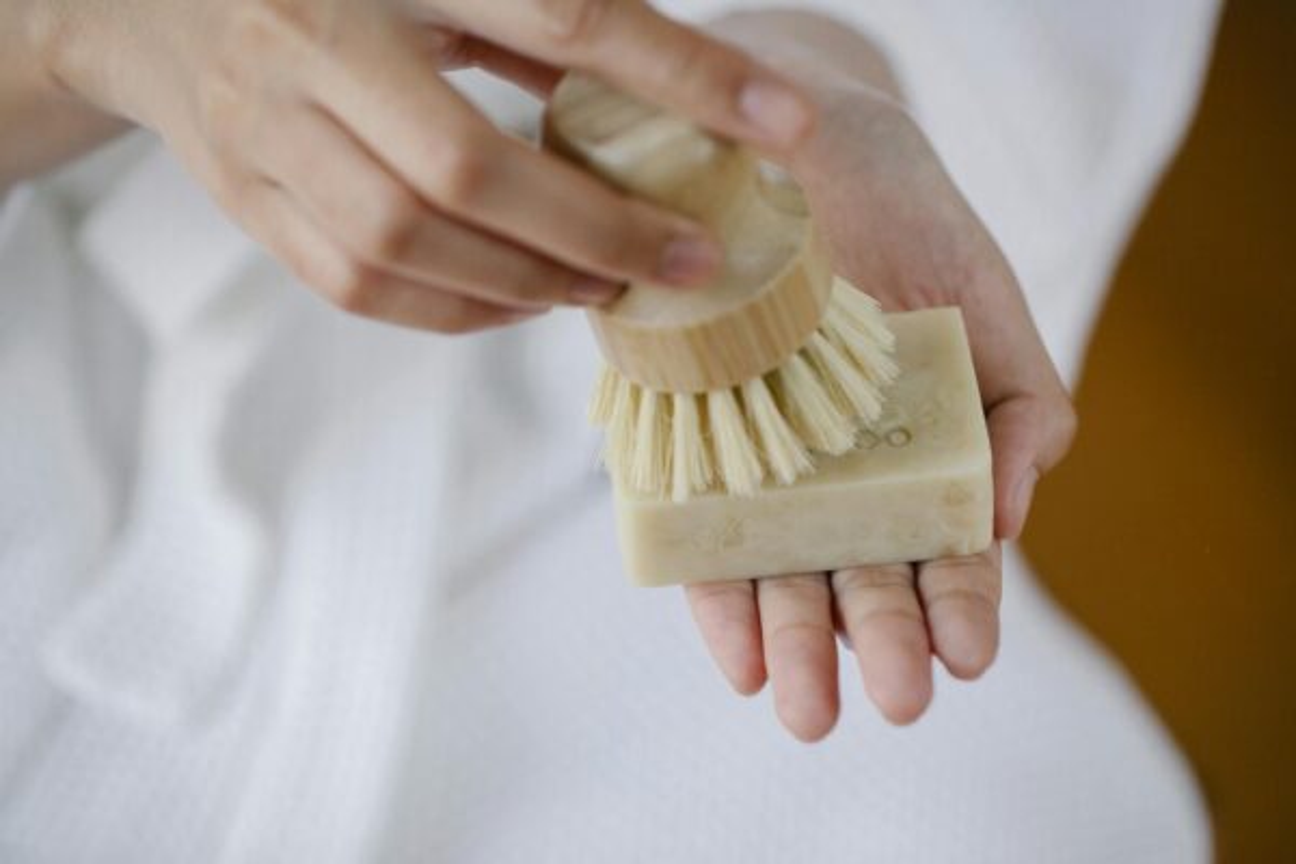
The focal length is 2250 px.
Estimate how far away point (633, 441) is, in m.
0.40
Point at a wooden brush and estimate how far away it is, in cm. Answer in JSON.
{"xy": [731, 329], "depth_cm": 36.3}
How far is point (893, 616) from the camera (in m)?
0.40
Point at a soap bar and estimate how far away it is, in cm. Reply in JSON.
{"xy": [847, 491], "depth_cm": 39.9}
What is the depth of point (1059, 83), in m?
0.55
